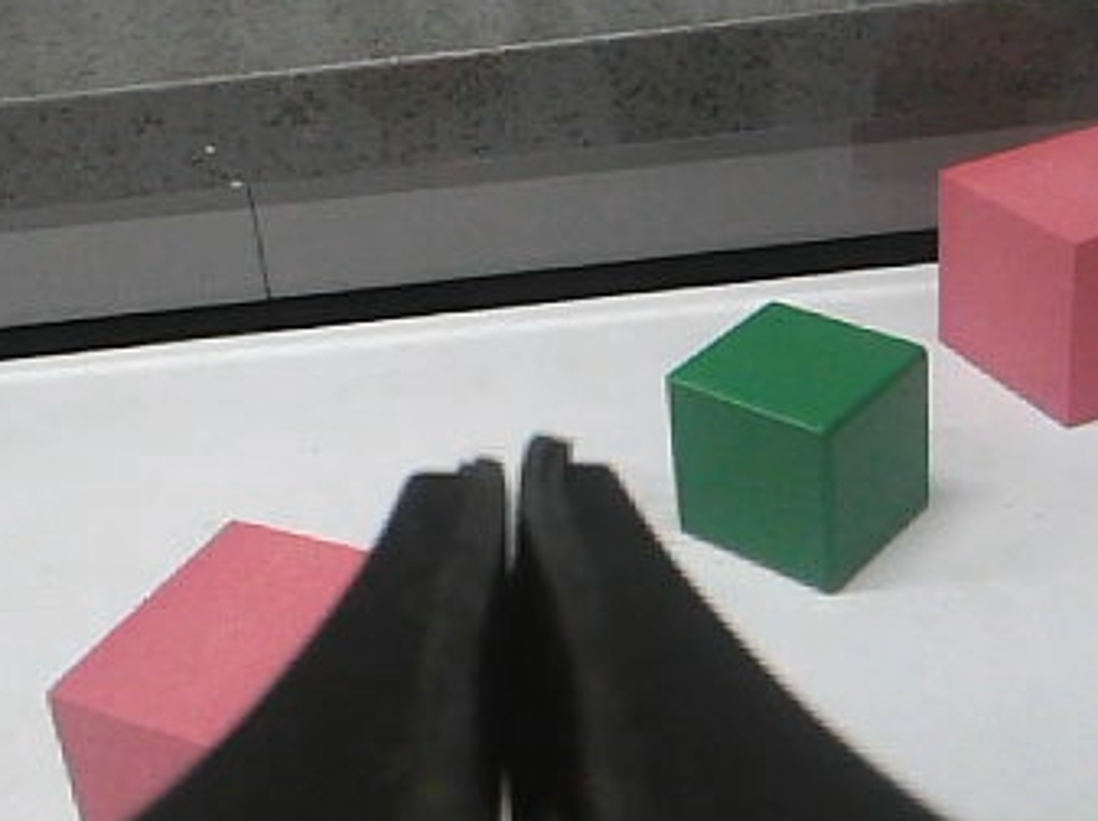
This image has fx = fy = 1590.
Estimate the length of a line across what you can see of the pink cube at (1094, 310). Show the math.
True size ≈ 9.0 cm
Endpoints: (1094, 128), (1094, 418)
Size in the image = 418 − 128 = 290 px
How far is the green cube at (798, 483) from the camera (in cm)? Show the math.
True size ≈ 7.0 cm
Endpoints: (798, 311), (798, 578)
Size in the image = 578 − 311 = 267 px
Depth = focal length × true size / size in the image = 1590 × 7.0 / 267 = 41.7 cm
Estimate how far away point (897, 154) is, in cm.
54.8
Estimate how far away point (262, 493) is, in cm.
47.6
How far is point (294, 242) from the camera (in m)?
0.563
